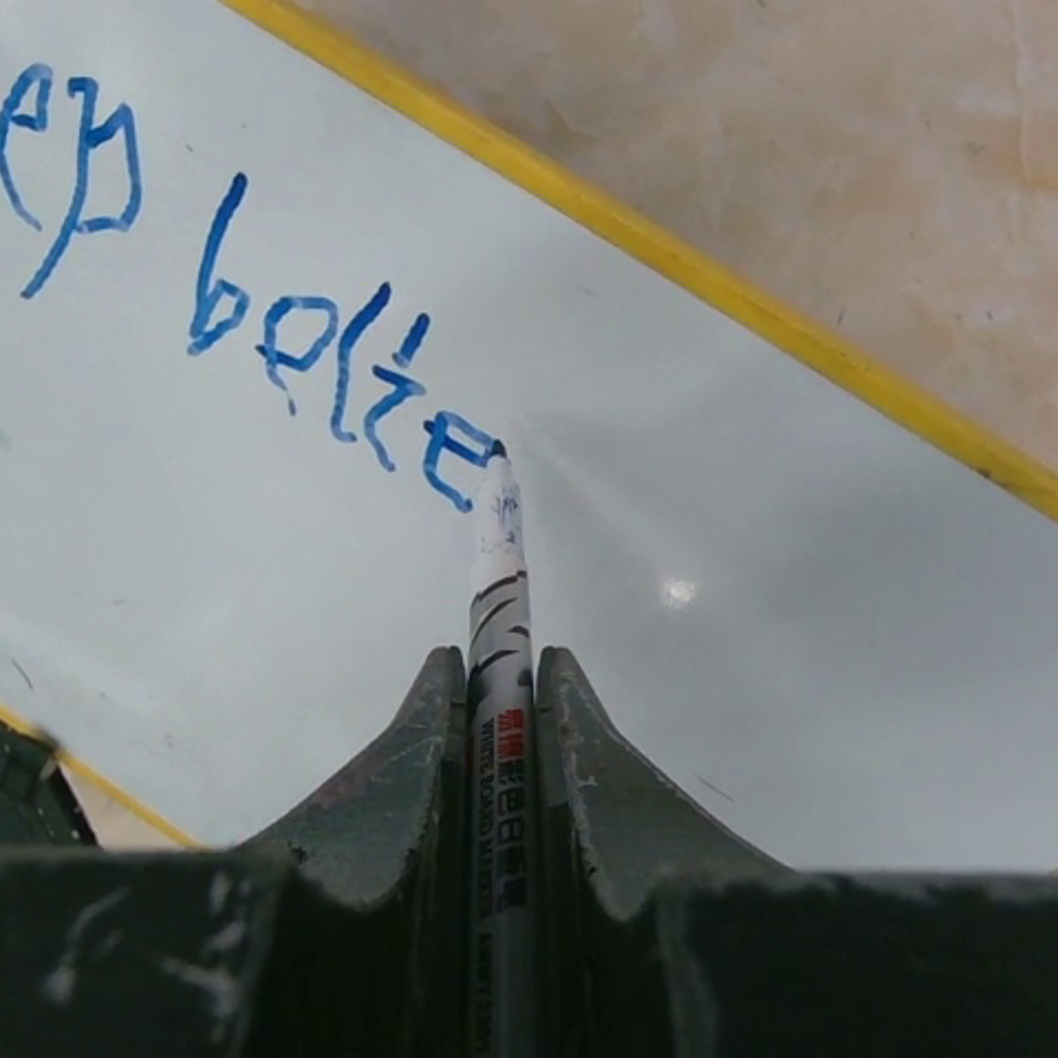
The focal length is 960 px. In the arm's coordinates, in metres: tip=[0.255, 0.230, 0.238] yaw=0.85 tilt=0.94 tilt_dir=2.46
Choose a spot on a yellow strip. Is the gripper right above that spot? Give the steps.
Yellow strip: at (838, 362)
Going straight down, the gripper lands at: (549, 627)
Error right in the picture ≈ 0.058 m
Error up in the picture ≈ 0.054 m
Picture right, in the arm's axes = (cos(yaw), sin(yaw)) = (cos(0.85), sin(0.85)) = (0.660, 0.751)
Picture up, in the arm's axes = (-sin(yaw), cos(yaw)) = (-0.751, 0.660)
Move = error right × picture right + error up × picture up = 0.058 × (0.660, 0.751) + 0.054 × (-0.751, 0.660) = (-0.002, 0.079) m
Target = tip + move = (0.255, 0.230) + (-0.002, 0.079) = (0.253, 0.309) m
Distance to move = √((-0.002)² + 0.079²) = 0.079 m
Lined up (within 0.02 m)? 0.079 ≥ 0.02, so no
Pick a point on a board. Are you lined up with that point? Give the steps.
Board: at (217, 285)
Going straight down, the gripper lands at: (549, 627)
Error right in the picture ≈ -0.071 m
Error up in the picture ≈ 0.080 m
Picture right, in the arm's axes = (cos(yaw), sin(yaw)) = (cos(0.85), sin(0.85)) = (0.660, 0.751)
Picture up, in the arm's axes = (-sin(yaw), cos(yaw)) = (-0.751, 0.660)
Move = error right × picture right + error up × picture up = -0.071 × (0.660, 0.751) + 0.080 × (-0.751, 0.660) = (-0.107, -0.001) m
Target = tip + move = (0.255, 0.230) + (-0.107, -0.001) = (0.148, 0.229) m
Distance to move = √((-0.107)² + (-0.001)²) = 0.107 m
Lined up (within 0.02 m)? 0.107 ≥ 0.02, so no
